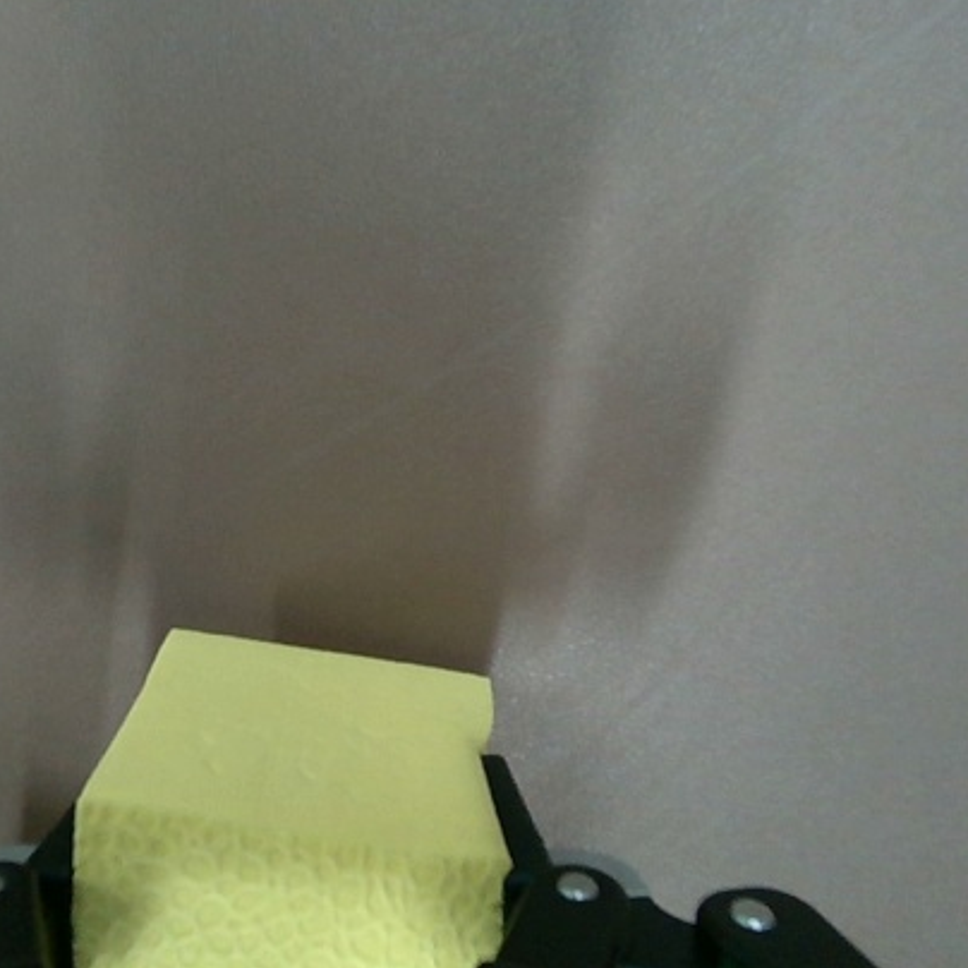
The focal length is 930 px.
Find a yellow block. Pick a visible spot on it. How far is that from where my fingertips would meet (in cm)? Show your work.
Where the fingertips would meet: pixel (306, 833), depth ≈ 16.4 cm
Yellow block: pixel (291, 854), depth ≈ 12.3 cm
Ahead = object depth - fingertip depth = 12.3 - 16.4 = -4.1 cm
Right of the fingertips ≈ 0.1 cm
Down from the fingertips ≈ -1.3 cm
Straight-line distance = sqrt(ahead^2 + right^2 + down^2) = sqrt((-4.1)^2 + 0.1^2 + (-1.3)^2) = 4.3 cm
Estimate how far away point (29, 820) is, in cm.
20.4
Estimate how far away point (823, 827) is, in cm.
18.0
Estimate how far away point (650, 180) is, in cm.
15.5
